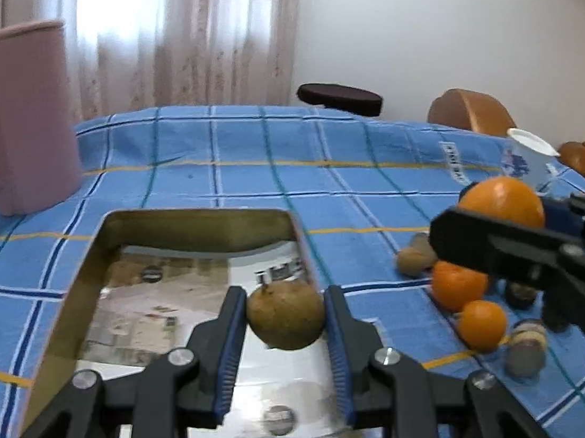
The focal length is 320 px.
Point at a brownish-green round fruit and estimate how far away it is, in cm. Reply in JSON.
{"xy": [286, 318], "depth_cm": 10.3}
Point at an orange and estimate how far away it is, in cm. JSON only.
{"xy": [504, 199], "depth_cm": 9.2}
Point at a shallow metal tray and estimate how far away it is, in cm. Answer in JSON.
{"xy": [199, 220], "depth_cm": 24.4}
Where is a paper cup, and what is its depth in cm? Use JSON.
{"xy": [528, 157], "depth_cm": 41.3}
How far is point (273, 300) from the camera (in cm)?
10.7
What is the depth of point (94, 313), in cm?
19.1
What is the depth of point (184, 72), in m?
1.282
